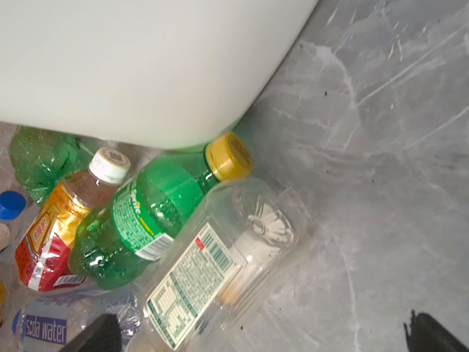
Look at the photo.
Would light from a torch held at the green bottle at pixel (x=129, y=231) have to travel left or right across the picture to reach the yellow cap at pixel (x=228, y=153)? right
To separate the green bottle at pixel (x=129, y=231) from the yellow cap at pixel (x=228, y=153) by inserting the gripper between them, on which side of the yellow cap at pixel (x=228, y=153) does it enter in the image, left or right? left
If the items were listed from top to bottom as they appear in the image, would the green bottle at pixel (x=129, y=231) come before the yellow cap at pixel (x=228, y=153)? no
